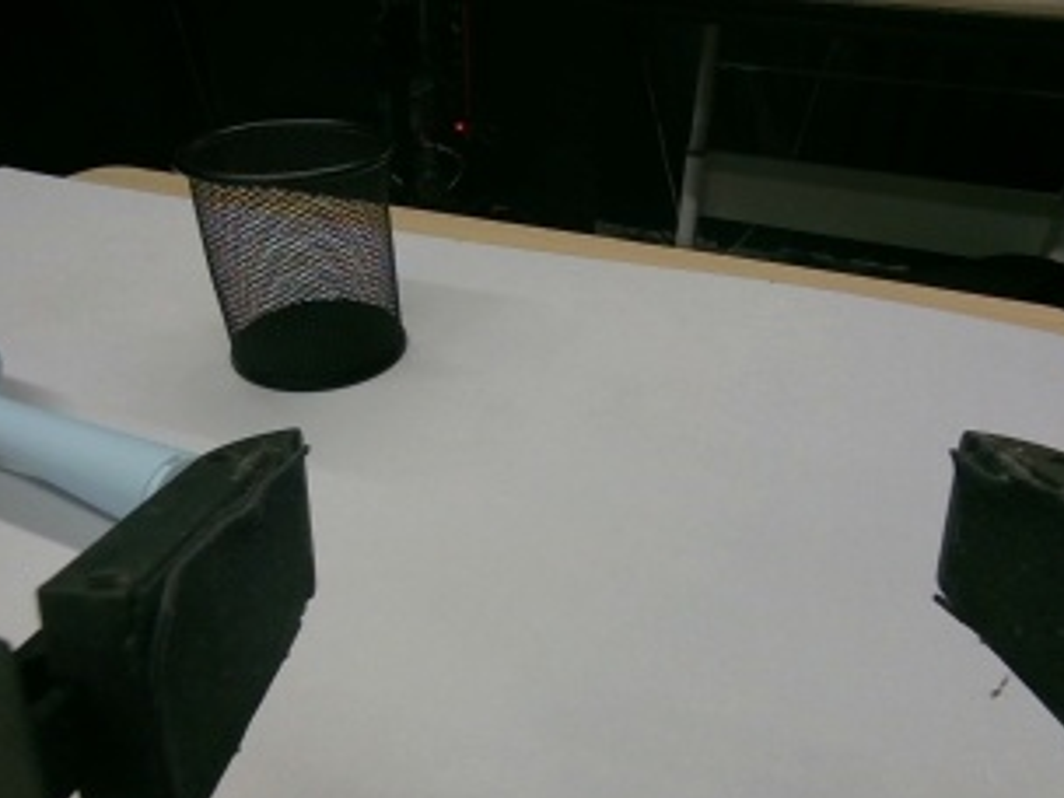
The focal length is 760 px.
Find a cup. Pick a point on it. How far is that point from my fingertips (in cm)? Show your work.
Where the fingertips would meet: pixel (618, 462), depth ≈ 11.2 cm
Cup: pixel (295, 246), depth ≈ 30.5 cm
Forward = object depth − fingertip depth = 30.5 − 11.2 = 19.3 cm
Right of the fingertips ≈ -11.4 cm
Down from the fingertips ≈ -7.5 cm
Total distance = √(forward² + right² + down²) = √(19.3² + (-11.4)² + (-7.5)²) = 23.6 cm
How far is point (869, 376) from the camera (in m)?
0.368
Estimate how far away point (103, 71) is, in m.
1.340
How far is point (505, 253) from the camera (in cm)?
48.1
